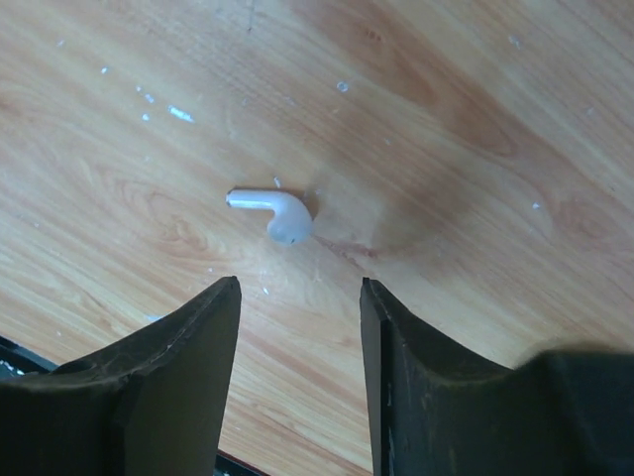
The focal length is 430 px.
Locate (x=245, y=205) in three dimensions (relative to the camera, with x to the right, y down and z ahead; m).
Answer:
(-0.026, -0.012, 0.153)

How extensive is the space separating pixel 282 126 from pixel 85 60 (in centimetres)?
6.6

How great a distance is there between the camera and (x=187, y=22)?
11.8 cm

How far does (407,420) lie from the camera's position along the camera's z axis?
0.207ft

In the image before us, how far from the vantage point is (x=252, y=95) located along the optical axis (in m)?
0.128

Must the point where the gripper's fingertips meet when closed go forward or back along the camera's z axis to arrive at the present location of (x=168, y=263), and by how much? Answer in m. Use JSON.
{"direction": "forward", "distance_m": 0.034}

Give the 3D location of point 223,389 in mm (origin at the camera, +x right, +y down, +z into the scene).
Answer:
(-28, 45, 126)

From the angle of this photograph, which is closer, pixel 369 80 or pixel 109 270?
pixel 369 80

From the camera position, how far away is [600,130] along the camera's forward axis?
0.113 m

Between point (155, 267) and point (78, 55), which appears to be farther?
point (155, 267)

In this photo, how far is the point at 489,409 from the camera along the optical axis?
0.134 feet

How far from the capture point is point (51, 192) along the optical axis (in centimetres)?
17.2

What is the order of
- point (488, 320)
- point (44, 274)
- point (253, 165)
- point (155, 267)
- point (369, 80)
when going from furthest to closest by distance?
point (44, 274) → point (155, 267) → point (488, 320) → point (253, 165) → point (369, 80)

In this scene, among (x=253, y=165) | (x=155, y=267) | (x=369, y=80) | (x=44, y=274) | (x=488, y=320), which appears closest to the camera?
(x=369, y=80)

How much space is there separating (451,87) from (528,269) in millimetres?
70

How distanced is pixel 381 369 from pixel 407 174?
6.7 centimetres

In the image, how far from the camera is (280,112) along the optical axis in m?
0.130

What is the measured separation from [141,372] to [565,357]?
0.204 feet

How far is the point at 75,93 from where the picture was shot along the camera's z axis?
0.461 feet

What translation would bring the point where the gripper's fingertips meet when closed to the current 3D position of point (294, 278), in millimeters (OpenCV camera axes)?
(-1, -1, 23)

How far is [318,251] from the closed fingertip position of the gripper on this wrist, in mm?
19

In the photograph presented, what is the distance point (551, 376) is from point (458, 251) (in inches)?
4.71

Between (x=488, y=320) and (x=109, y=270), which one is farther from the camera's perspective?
(x=109, y=270)

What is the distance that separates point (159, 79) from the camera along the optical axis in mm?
131

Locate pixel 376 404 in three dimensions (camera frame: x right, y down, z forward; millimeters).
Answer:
(14, 38, 98)

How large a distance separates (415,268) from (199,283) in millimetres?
94

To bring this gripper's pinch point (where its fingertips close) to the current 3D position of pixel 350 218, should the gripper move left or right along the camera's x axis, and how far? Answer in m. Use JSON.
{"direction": "right", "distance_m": 0.019}
